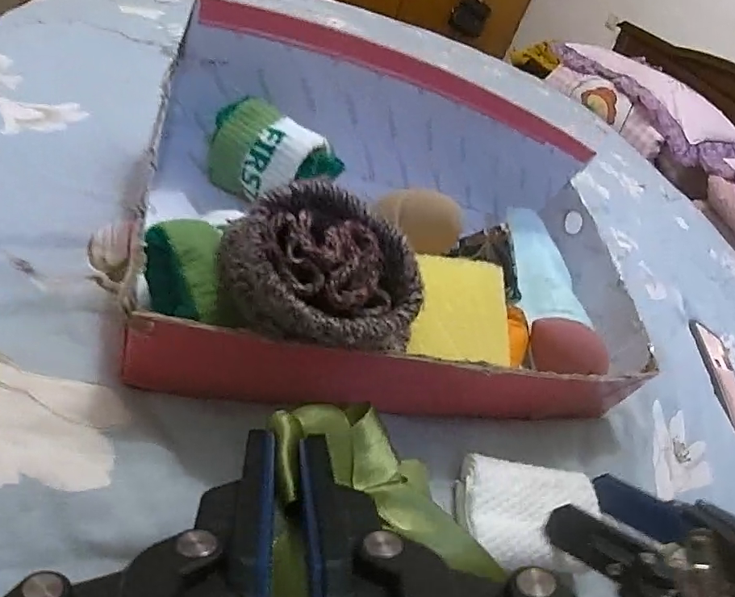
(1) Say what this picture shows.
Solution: A gripper holds a shiny green ribbon in front of an open cardboard box of soft, colourful items on a bed.
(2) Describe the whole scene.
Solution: An open box with a red front sits on a pale blue floral bedsheet, filled with rolled knitwear, a yellow square and other small items. In front of it, a black gripper holds a green ribbon, with a folded white cloth and part of a second gripper to the right. Pillows with purple ruffled trim are in the background.
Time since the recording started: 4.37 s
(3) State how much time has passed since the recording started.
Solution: 4.37 seconds have passed since the recording started.
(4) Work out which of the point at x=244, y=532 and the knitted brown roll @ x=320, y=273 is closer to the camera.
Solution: point at x=244, y=532
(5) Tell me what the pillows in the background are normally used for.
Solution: Resting the head while sleeping.
